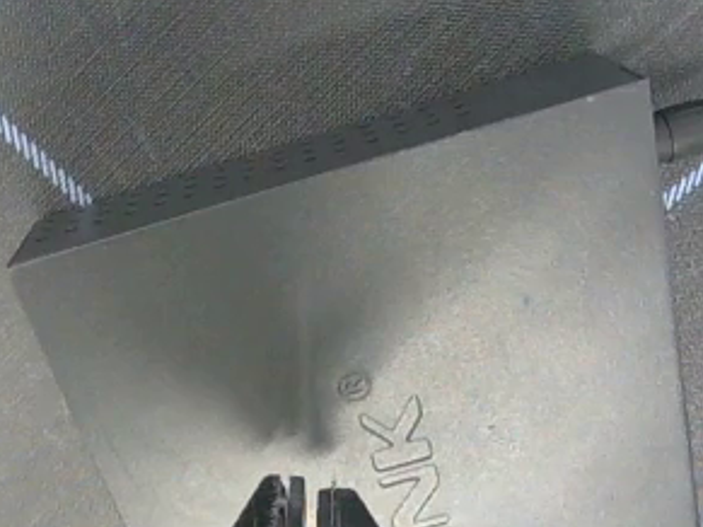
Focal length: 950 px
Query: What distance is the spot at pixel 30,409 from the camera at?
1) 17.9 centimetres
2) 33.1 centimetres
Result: 1) 17.9 centimetres
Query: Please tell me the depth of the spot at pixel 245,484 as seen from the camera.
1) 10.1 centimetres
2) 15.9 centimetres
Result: 2) 15.9 centimetres
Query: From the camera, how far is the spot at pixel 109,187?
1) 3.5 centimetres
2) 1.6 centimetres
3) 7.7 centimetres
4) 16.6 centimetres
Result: 4) 16.6 centimetres
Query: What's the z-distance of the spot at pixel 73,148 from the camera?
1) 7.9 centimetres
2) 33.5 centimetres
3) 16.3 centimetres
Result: 3) 16.3 centimetres
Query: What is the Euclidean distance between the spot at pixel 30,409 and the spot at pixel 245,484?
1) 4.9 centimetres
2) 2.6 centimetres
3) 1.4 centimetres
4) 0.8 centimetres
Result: 1) 4.9 centimetres
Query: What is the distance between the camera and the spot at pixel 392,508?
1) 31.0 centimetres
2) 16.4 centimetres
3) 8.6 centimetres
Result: 2) 16.4 centimetres
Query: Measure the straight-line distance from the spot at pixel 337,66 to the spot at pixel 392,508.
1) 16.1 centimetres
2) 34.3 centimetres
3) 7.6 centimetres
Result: 3) 7.6 centimetres
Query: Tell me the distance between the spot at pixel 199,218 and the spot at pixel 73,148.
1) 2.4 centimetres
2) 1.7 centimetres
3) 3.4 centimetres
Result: 3) 3.4 centimetres
